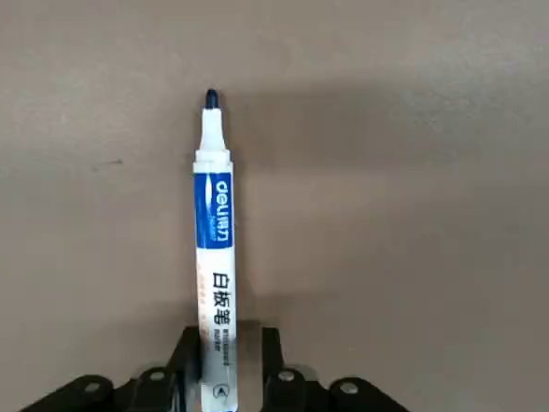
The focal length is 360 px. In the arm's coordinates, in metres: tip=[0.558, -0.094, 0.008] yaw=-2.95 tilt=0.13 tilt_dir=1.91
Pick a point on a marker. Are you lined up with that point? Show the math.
Marker: pixel (214, 167)
Where the gripper would land: (232, 346)
Gap right in the picture ≈ -0.004 m
Gap up in the picture ≈ 0.077 m
Picture right, in the arm's axes = (cos(yaw), sin(yaw)) = (cos(-2.95), sin(-2.95)) = (-0.982, -0.190)
Picture up, in the arm's axes = (-sin(yaw), cos(yaw)) = (0.190, -0.982)
Move = gap right × picture right + gap up × picture up = -0.004 × (-0.982, -0.190) + 0.077 × (0.190, -0.982) = (0.019, -0.075) m
New position = tip + move = (0.558, -0.094) + (0.019, -0.075) = (0.577, -0.169) m
Length of the move = √(0.019² + (-0.075)²) = 0.077 m
Lined up (within 0.02 m)? 0.077 ≥ 0.02, so no
